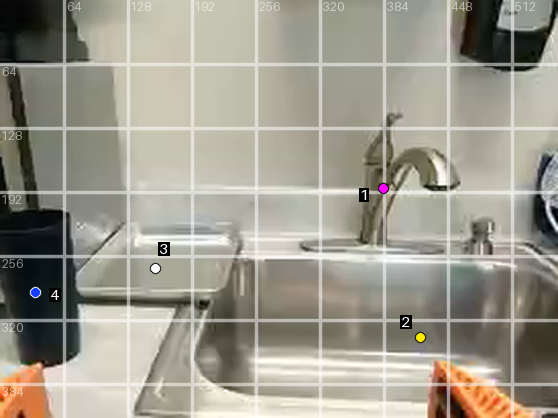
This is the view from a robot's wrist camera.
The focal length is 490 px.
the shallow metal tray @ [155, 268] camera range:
81.1 cm
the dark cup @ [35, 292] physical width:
7.7 cm
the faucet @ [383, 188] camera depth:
82.2 cm
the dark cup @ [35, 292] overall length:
18.3 cm
